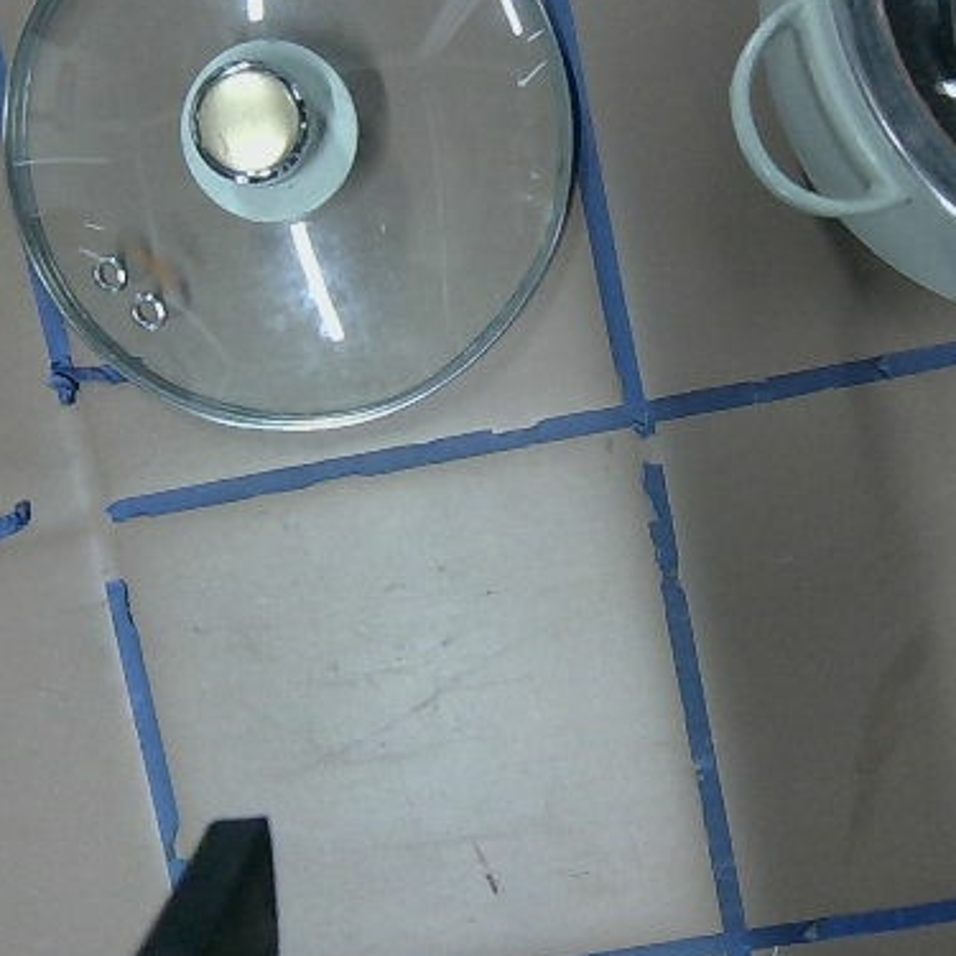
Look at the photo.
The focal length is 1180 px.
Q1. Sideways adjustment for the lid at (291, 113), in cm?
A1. 10.3 centimeters to the left.

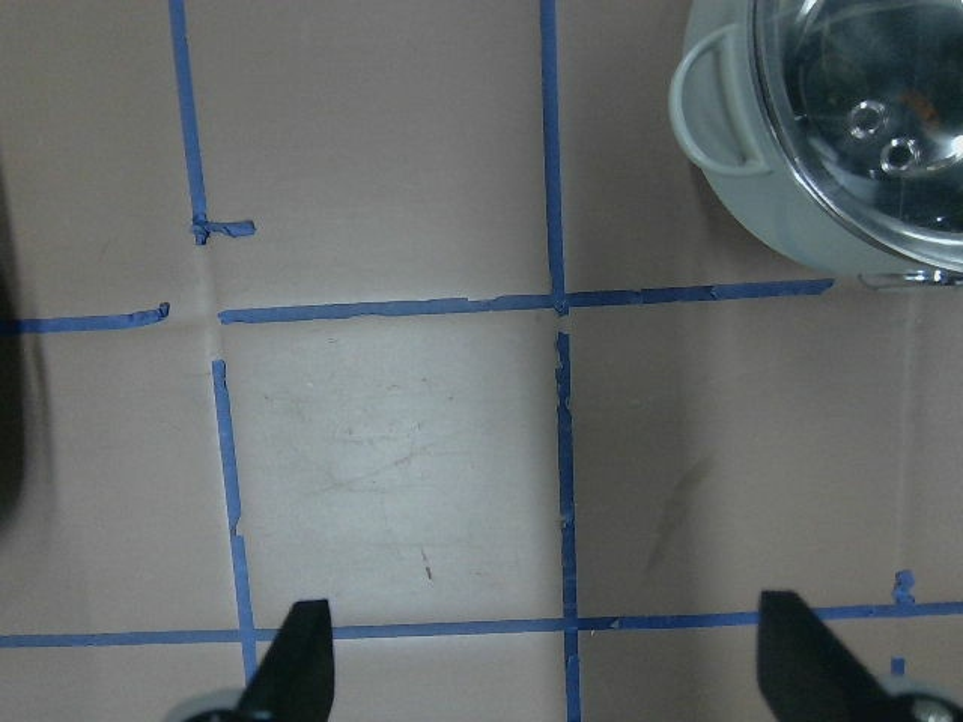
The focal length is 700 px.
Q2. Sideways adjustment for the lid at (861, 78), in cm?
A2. 20.2 centimeters to the right.

